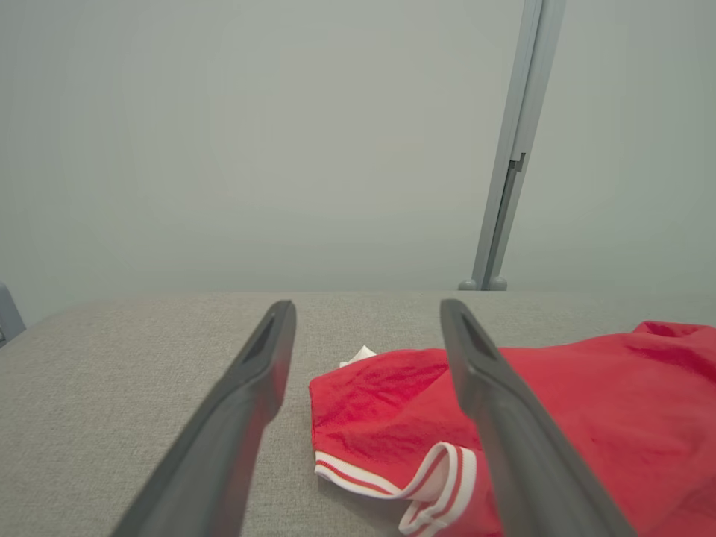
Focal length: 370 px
Q1. I need the depth offset of the point at column 614, row 194 relative to the garment at column 644, row 417, please. Measure in centimetres.
A1. 50.5

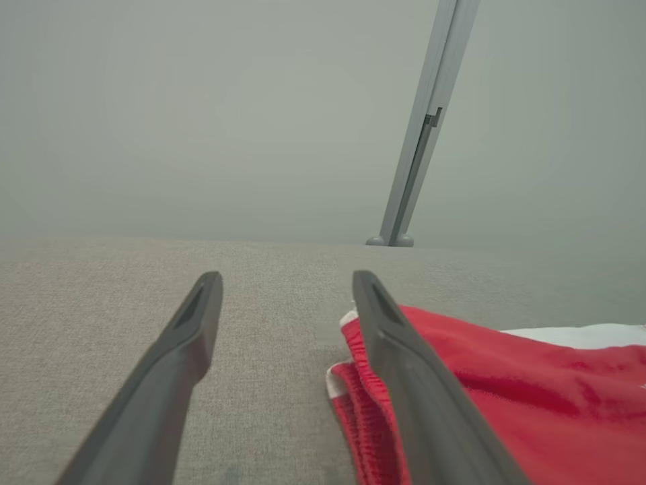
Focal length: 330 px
Q2. I need the depth offset of the grey metal post at column 420, row 135 relative to the waistband at column 363, row 417, please. Measure in centimetres.
A2. 48.3

